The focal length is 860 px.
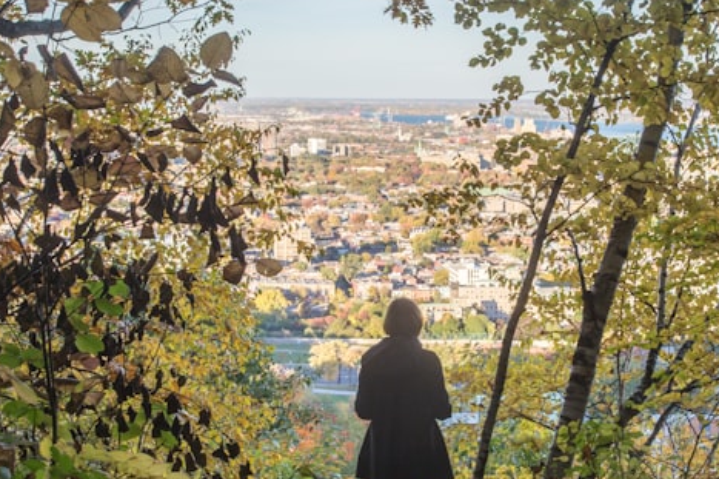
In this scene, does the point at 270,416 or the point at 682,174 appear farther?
the point at 270,416

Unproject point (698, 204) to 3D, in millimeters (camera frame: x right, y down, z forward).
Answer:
(2782, -290, 6877)

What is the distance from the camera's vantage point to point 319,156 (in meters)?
10.5

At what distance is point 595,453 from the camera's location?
15.4 ft

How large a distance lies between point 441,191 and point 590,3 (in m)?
1.87

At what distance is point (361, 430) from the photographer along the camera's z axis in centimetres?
5351

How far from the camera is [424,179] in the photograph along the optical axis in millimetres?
7814

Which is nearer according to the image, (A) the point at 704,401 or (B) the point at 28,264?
(B) the point at 28,264

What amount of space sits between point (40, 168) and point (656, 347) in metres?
6.83

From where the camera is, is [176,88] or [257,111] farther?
[257,111]

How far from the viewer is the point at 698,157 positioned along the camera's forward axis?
9.55m

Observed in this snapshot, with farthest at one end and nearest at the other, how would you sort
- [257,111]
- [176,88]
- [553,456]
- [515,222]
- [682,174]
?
[257,111] > [682,174] > [515,222] > [553,456] > [176,88]

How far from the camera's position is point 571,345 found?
10260 mm

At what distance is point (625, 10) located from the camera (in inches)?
244

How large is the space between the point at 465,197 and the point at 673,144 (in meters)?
3.61

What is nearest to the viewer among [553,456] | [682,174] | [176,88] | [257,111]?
[176,88]

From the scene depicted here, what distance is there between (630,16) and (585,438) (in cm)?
315

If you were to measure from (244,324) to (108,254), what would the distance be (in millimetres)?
9099

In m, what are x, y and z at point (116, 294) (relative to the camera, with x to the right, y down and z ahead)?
(-0.96, 0.22, 3.49)

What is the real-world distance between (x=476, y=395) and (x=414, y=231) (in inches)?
140

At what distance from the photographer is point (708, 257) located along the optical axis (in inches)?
335

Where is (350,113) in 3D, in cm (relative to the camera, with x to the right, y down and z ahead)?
(-21, -338, 2326)

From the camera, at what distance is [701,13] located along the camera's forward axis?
5789 millimetres
